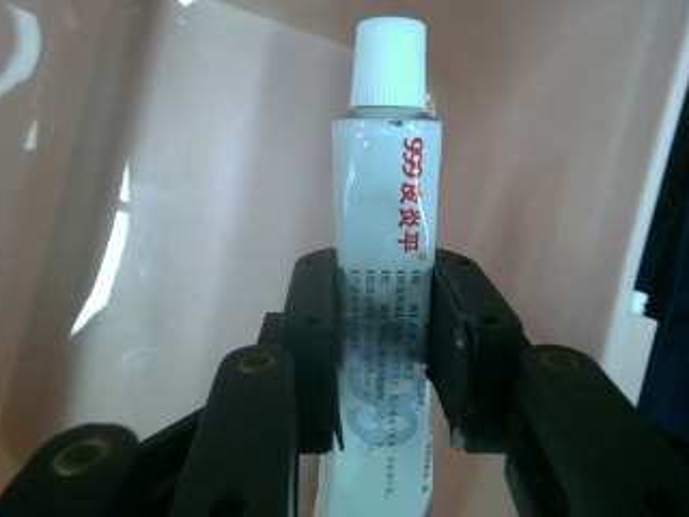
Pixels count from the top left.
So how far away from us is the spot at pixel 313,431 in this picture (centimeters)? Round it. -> About 8 centimeters
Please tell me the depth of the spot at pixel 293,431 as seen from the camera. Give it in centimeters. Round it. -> About 6 centimeters
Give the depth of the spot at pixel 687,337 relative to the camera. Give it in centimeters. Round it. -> About 28 centimeters
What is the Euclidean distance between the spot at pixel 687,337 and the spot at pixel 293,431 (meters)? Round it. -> About 0.31 meters
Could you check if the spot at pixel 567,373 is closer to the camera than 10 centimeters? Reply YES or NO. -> YES
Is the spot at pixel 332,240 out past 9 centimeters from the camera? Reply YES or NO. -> YES
